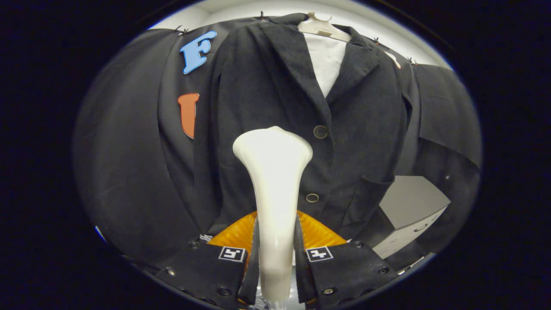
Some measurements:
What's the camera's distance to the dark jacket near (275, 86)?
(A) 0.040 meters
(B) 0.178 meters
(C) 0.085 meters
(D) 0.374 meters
B
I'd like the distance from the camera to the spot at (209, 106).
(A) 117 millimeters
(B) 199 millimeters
B
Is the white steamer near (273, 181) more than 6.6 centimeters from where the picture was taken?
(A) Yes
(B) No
A
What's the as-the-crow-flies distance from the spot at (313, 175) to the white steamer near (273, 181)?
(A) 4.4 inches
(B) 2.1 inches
A
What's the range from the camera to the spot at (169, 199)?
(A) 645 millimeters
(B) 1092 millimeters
A
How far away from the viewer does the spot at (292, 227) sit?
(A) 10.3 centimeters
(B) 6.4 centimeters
A
